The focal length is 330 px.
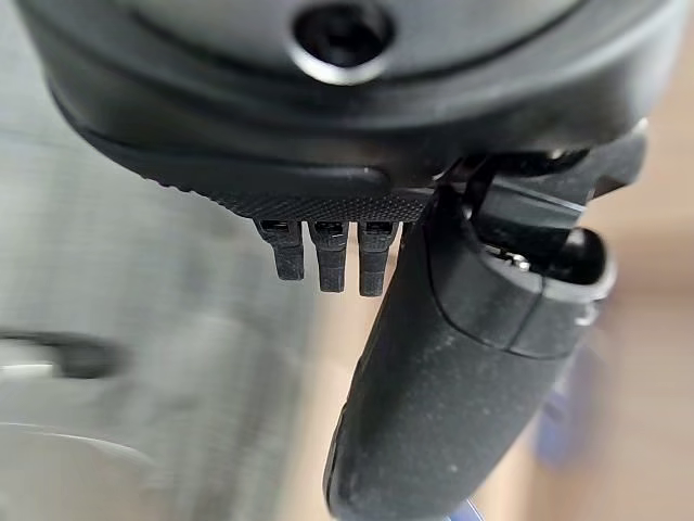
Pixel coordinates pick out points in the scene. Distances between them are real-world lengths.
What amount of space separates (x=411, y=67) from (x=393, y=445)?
0.245ft

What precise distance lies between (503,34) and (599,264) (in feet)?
0.138

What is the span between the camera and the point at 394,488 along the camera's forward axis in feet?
0.276

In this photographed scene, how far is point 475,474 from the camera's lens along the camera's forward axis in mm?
78

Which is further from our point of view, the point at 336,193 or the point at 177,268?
the point at 177,268

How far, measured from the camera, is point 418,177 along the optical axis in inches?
2.37

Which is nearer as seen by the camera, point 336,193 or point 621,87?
point 621,87

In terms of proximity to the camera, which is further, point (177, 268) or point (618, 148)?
point (177, 268)

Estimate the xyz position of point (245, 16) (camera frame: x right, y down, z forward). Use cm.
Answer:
(-1.4, -3.1, 3.9)

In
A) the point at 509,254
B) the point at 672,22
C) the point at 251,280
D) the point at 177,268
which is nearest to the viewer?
the point at 672,22

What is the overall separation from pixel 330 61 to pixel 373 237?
3.26 inches

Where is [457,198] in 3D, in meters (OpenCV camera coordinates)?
(0.017, -0.014, 0.060)

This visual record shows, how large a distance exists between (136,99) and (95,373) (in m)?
0.643

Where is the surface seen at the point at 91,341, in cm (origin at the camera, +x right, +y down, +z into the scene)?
(-42.6, 10.7, 51.8)

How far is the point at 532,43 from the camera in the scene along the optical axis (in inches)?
1.58

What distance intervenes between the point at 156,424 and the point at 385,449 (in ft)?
2.170

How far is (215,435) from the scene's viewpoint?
0.643 m

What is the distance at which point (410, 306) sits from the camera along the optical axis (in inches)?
2.52

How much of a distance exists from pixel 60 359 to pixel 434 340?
2.131ft

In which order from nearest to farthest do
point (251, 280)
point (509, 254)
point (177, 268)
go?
point (509, 254) → point (177, 268) → point (251, 280)

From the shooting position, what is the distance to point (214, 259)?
62.6 cm

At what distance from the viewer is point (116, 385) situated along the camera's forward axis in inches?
21.30

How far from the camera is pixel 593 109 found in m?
0.045
